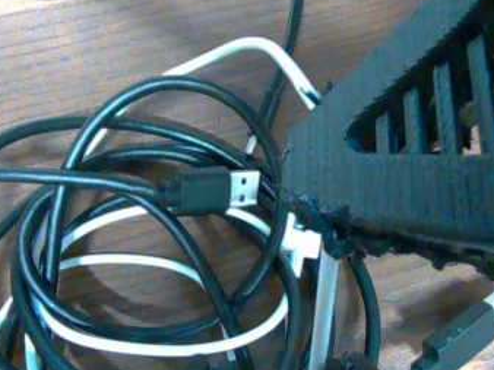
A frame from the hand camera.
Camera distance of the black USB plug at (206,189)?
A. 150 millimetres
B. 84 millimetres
A
